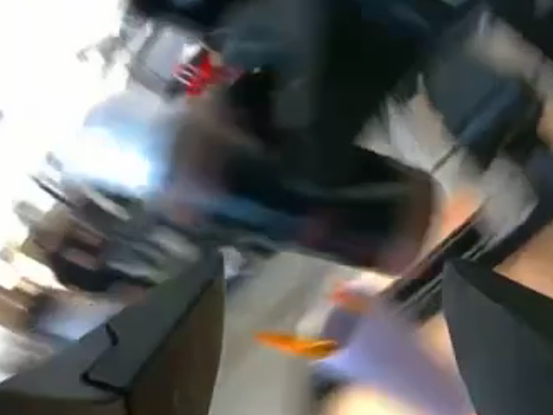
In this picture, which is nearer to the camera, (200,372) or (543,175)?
(200,372)

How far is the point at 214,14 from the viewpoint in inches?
8.32

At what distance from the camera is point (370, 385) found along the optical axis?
0.45 metres

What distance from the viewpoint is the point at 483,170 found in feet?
1.75

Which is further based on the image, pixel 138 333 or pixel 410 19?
pixel 410 19

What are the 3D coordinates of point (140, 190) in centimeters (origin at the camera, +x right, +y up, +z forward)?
(-3.4, 0.4, 13.7)

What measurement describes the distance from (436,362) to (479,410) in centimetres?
38.7

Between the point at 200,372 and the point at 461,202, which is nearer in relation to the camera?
the point at 200,372

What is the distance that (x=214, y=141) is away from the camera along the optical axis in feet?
0.47

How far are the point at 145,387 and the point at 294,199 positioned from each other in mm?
85

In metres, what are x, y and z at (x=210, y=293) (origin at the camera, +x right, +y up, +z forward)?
(-0.011, -0.014, 0.091)

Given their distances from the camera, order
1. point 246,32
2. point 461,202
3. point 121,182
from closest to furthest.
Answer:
point 121,182 → point 246,32 → point 461,202

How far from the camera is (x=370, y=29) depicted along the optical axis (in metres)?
0.17

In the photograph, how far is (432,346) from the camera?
458 mm

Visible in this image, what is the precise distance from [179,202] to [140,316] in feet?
0.21

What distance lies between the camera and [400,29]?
169 mm

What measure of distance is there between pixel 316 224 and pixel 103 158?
58 millimetres

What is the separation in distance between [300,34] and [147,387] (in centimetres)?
12.7

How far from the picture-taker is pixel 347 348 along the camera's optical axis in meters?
0.43

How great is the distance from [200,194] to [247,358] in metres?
3.25

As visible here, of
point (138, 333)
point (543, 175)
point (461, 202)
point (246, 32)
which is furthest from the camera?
point (461, 202)

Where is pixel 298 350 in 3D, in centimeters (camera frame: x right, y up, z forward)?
(1.7, -11.3, 43.8)

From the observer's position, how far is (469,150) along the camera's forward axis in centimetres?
51.0
